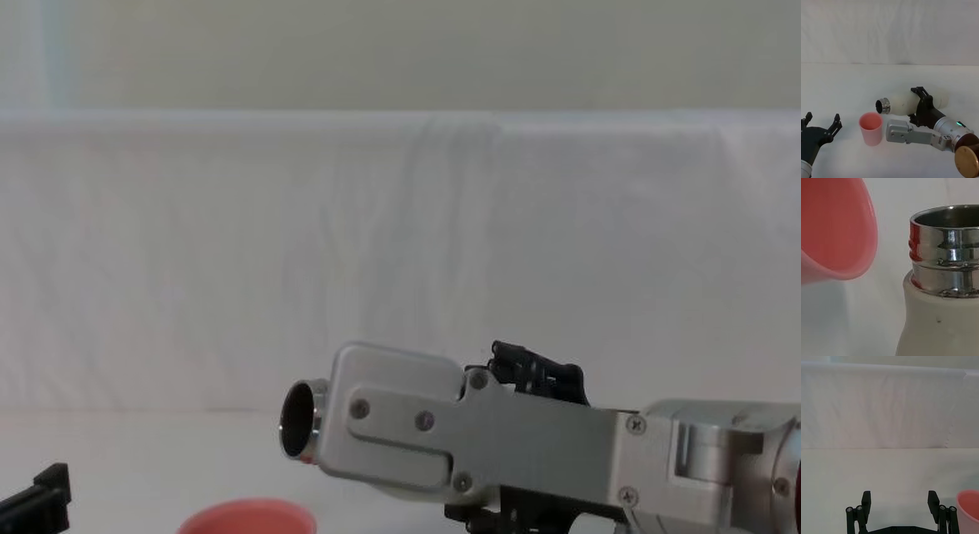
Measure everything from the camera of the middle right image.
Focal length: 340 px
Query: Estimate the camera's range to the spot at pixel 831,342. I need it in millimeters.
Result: ~249 mm
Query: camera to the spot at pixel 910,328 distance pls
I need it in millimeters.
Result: ~125 mm
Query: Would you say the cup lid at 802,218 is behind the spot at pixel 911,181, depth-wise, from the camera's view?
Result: no
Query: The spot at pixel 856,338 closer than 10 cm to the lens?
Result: no
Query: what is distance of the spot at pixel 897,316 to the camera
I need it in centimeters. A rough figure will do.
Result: ~34 cm
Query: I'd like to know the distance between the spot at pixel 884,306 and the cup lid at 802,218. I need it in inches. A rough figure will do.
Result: ~6 in
